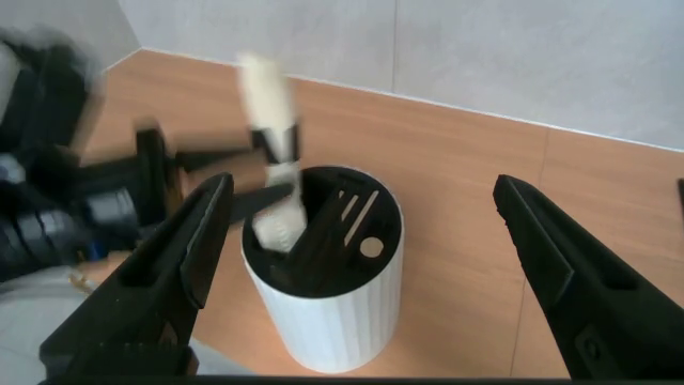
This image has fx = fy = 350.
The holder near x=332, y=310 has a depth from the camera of 29.9cm.
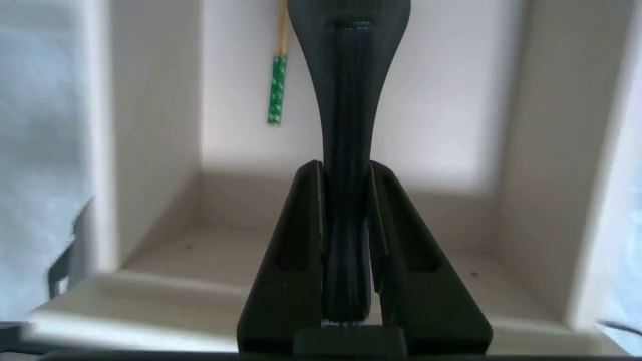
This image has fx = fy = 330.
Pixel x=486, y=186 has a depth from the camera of 35.5cm.
